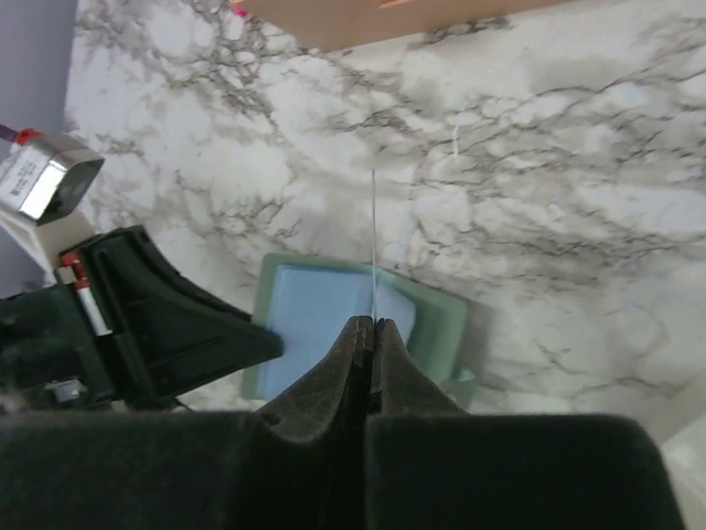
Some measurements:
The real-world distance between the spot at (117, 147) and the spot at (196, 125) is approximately 139mm.
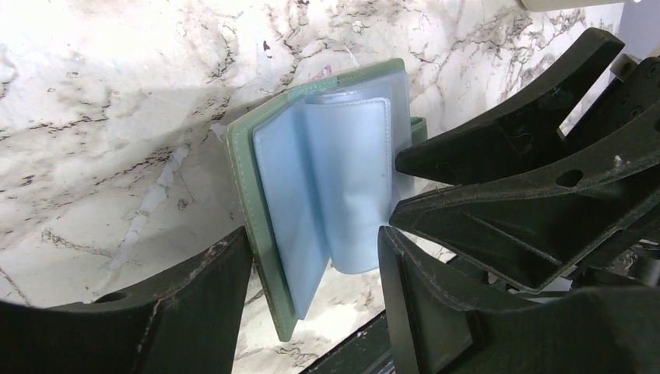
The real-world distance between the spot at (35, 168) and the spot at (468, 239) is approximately 187mm.
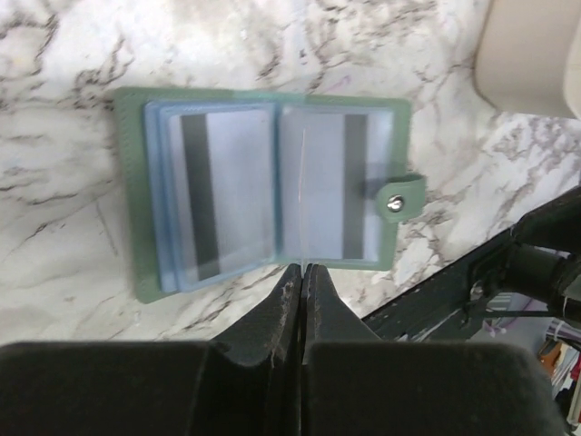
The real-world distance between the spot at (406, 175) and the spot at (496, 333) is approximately 434mm.
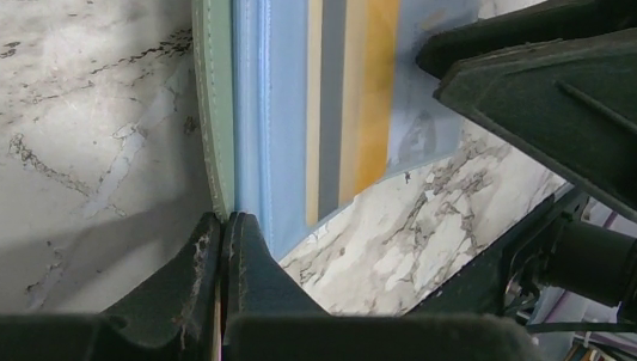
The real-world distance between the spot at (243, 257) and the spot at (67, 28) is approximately 65mm.
